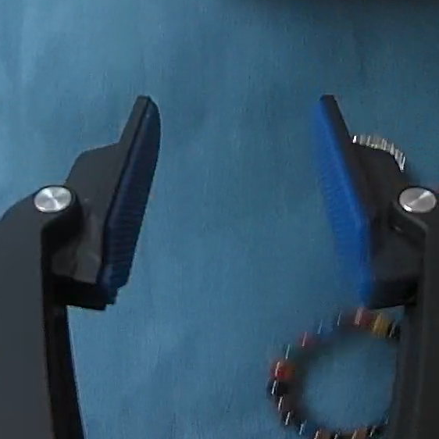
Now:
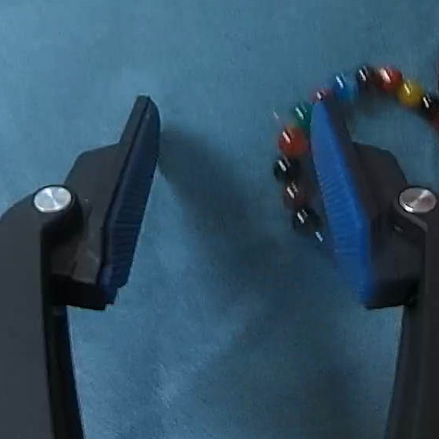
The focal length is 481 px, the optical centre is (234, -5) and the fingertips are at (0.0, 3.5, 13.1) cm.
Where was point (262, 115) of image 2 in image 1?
[259, 356]
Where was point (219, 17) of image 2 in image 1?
[223, 281]
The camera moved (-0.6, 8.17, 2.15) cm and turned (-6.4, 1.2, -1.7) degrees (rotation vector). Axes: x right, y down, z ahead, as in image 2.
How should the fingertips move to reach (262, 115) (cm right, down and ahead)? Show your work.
Same point in image 1: (259, 356)
Lens distortion: too large to triangulate
Depth by eye: about 13.6 cm
Right of the camera = (x - centre x) * depth / focal length = (262 - 234) * 13.6 / 481 = 0.8 cm
Down from the camera = (y - centre y) * depth / focal length = (115 - (-5)) * 13.6 / 481 = 3.4 cm
From the fingertips = (right, down, depth) - fingertips = (0.8, 3.4, 13.6) - (0.0, 3.5, 13.1) = (0.8, -0.1, 0.5) cm
Between the fingers? maybe
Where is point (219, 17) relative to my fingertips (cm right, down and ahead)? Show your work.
Same point in image 1: (223, 281)
Lens distortion: too large to triangulate
Depth by eye: about 14.7 cm
Right of the camera = (x - centre x) * depth / focal length = (219 - 234) * 14.7 / 481 = -0.5 cm
Down from the camera = (y - centre y) * depth / focal length = (17 - (-5)) * 14.7 / 481 = 0.7 cm
From the fingertips = (right, down, depth) - fingertips = (-0.5, 0.7, 14.7) - (0.0, 3.5, 13.1) = (-0.5, -2.8, 1.6) cm
Between the fingers? no
